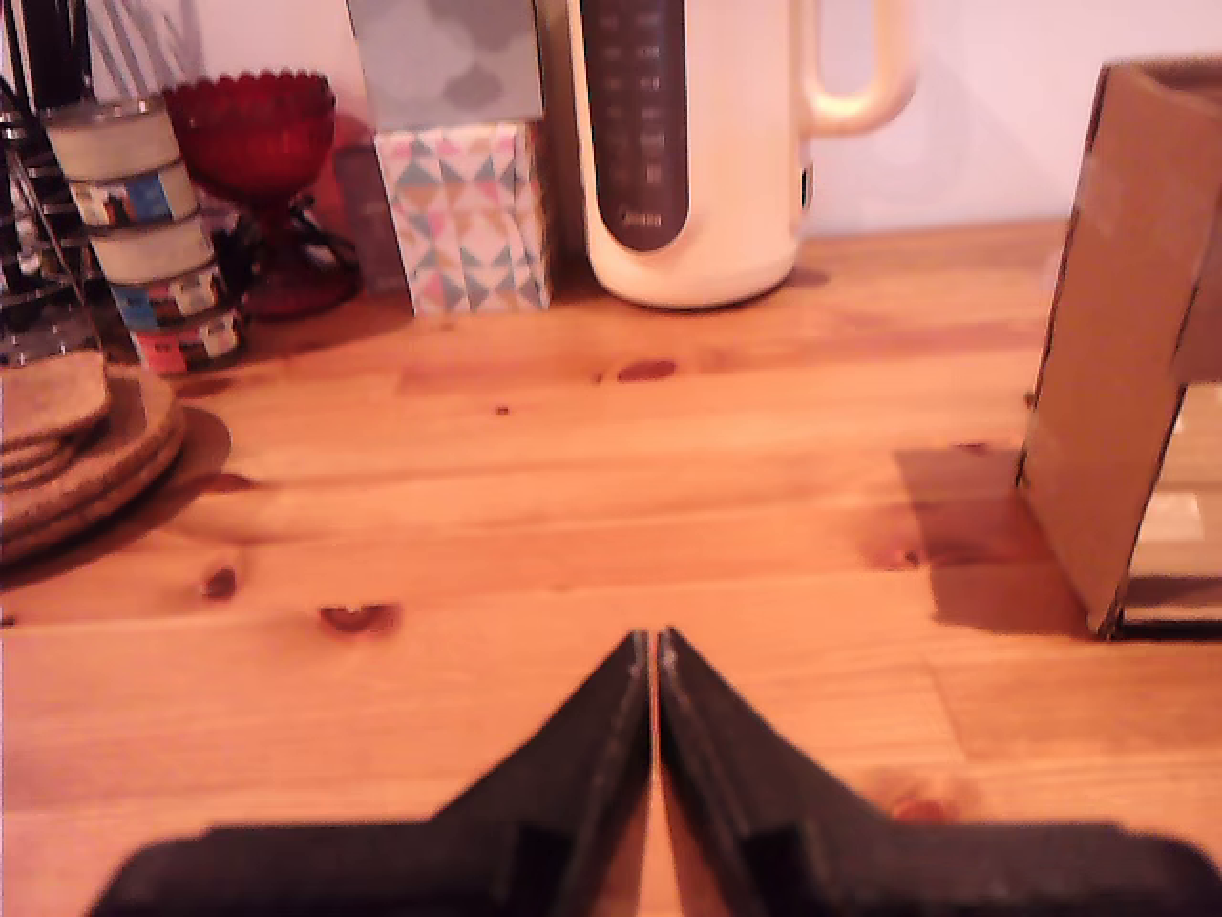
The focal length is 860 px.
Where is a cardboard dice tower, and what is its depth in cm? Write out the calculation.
Pixel: (1127, 352)
Endpoints: (1118, 62), (1118, 637)
Size in pixels = 637 - 62 = 575 px
Physical size ~ 18.7 cm
Distance = focal length * physical size / size in pixels = 860 * 18.7 / 575 = 28.0 cm
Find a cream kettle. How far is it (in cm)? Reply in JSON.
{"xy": [697, 142], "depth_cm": 50.0}
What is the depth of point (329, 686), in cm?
31.2
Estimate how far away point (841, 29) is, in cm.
60.3
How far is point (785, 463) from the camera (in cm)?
41.0
